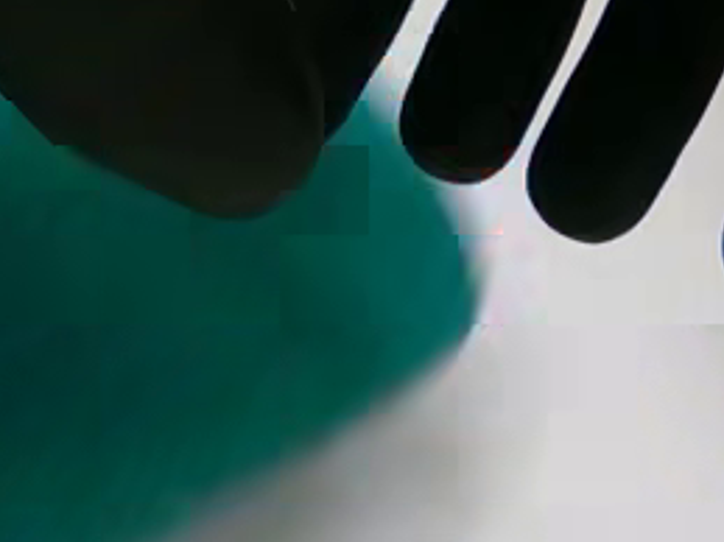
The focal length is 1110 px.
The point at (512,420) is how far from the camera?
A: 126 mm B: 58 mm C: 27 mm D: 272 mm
D
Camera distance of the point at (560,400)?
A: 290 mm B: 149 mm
A
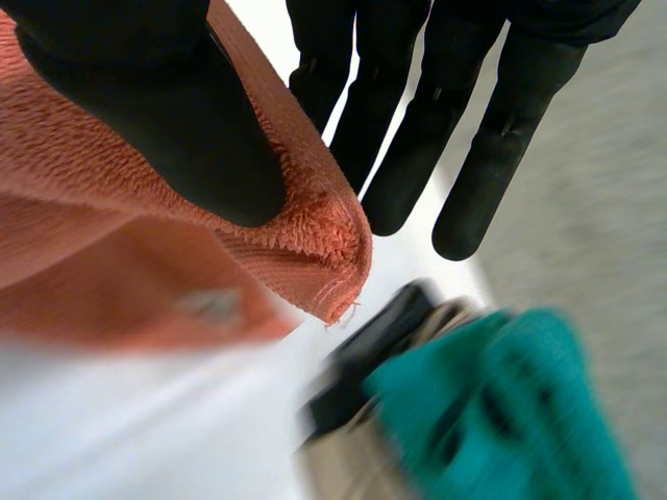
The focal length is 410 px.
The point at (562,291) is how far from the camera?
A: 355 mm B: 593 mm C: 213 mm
B
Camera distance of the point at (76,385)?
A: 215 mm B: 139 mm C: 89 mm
A
